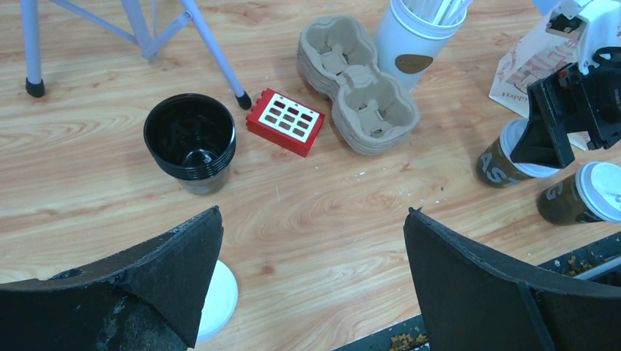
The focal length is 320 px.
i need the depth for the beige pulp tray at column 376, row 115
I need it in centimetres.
48.0 cm
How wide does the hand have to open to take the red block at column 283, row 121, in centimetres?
6.9 cm
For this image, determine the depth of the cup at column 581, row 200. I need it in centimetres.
43.8 cm
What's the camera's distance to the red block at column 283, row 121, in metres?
0.453 m
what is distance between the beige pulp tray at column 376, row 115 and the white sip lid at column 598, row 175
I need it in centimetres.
31.9 cm
